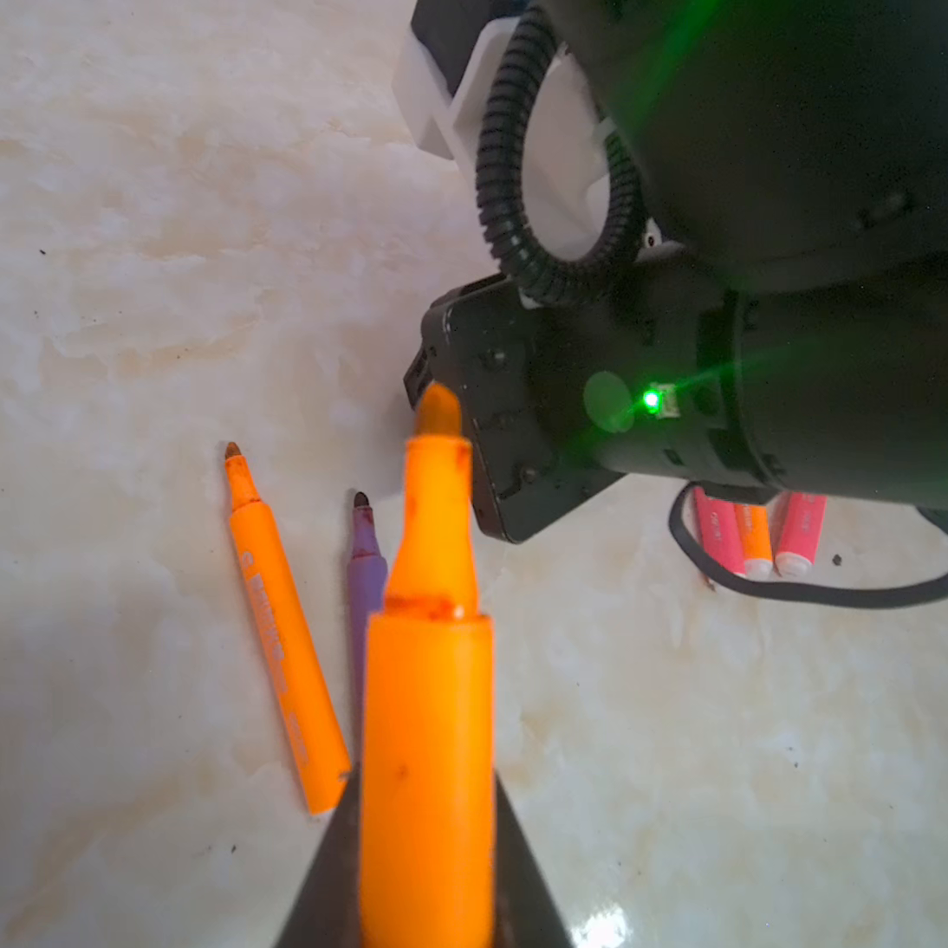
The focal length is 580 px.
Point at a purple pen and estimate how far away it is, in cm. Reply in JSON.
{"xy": [367, 568], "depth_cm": 20.6}
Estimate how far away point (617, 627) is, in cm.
24.6
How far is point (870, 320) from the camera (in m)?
0.09
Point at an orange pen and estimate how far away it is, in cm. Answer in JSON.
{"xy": [425, 760], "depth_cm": 6.1}
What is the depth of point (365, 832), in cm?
6.3
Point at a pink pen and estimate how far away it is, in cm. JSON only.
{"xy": [801, 529], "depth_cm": 29.0}
